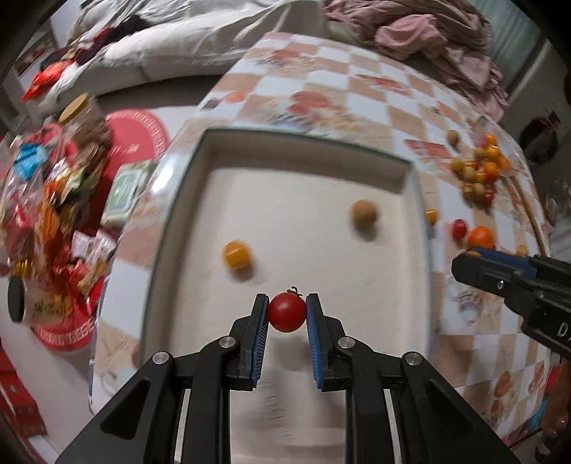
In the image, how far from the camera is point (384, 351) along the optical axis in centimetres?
15.5

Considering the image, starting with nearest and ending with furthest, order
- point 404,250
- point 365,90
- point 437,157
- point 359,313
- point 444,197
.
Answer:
point 359,313
point 404,250
point 444,197
point 437,157
point 365,90

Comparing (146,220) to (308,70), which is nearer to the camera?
(146,220)

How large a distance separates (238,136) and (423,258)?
0.196 meters

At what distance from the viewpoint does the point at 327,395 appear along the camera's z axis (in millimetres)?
140

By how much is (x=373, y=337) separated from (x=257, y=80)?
353mm

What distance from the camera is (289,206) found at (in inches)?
7.51

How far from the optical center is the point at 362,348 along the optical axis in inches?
2.89

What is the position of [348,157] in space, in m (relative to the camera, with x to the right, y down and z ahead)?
(0.059, -0.083, 0.196)

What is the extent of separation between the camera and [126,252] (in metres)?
0.168

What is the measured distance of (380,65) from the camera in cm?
31.7

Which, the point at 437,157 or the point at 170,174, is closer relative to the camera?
the point at 170,174

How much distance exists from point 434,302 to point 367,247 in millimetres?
93

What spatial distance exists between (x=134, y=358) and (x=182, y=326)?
0.062 metres

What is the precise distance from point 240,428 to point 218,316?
97 millimetres

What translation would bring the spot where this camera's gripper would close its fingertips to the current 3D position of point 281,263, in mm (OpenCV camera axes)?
(-5, -19, 42)

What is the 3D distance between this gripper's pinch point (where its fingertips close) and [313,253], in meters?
0.058

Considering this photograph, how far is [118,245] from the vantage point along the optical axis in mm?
171

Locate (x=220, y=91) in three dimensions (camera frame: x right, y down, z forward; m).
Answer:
(-0.094, -0.214, 0.246)

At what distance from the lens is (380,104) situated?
0.866 ft

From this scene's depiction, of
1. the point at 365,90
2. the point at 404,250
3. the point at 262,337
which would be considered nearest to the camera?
the point at 262,337

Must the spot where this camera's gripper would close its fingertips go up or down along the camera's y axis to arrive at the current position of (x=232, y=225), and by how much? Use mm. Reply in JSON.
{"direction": "up", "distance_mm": 50}

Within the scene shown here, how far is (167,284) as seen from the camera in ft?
0.518

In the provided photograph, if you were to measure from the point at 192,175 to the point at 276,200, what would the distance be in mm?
79

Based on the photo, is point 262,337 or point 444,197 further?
point 444,197

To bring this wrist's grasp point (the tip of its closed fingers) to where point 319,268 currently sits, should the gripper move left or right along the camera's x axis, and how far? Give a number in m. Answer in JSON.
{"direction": "right", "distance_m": 0.026}

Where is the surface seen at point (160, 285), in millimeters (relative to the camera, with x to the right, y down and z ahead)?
(-98, 32, 147)
